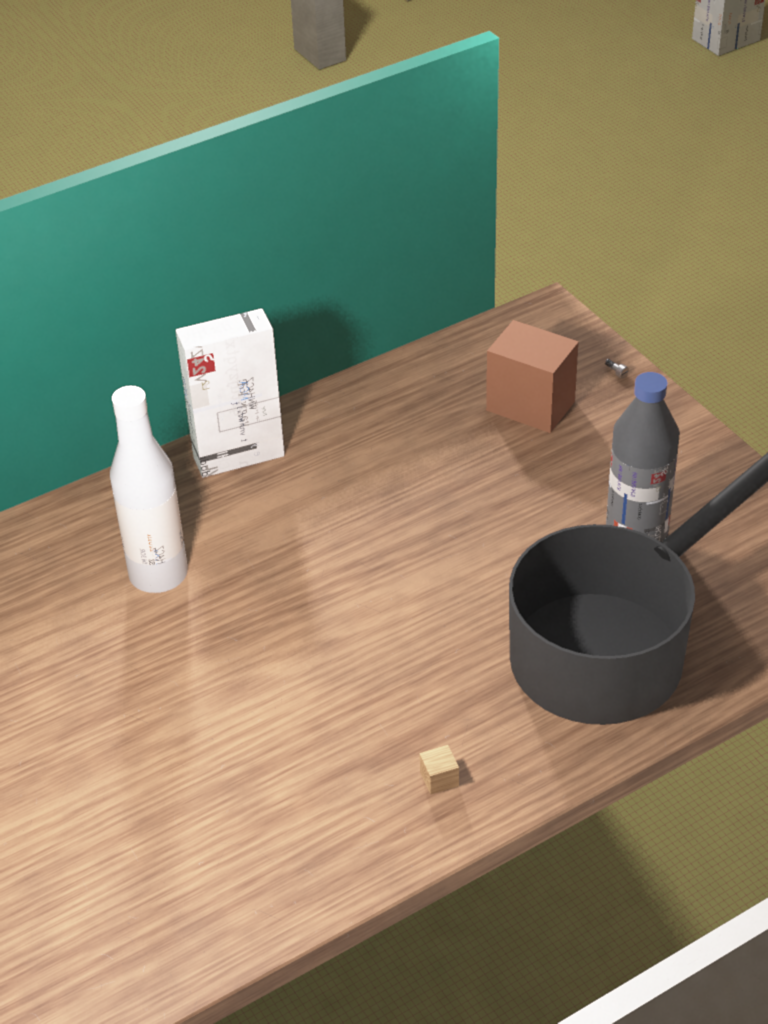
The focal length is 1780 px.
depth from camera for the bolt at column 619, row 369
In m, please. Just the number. 1.99
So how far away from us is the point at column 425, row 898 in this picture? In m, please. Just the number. 1.53
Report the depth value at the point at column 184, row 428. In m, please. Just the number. 2.15
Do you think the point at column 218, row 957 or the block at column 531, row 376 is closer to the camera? point at column 218, row 957
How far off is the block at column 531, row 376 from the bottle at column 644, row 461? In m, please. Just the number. 0.23
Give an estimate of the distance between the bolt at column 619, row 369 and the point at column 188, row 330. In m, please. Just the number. 0.50
